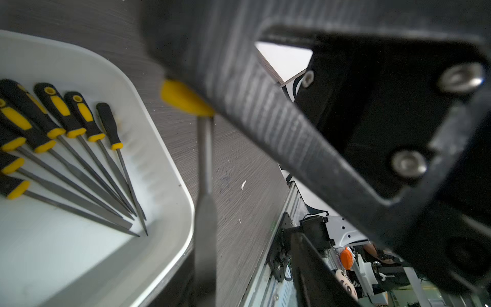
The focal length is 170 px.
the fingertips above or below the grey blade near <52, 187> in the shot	below
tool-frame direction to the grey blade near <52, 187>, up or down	down
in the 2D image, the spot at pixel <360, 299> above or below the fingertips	below
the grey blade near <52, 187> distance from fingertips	215 mm
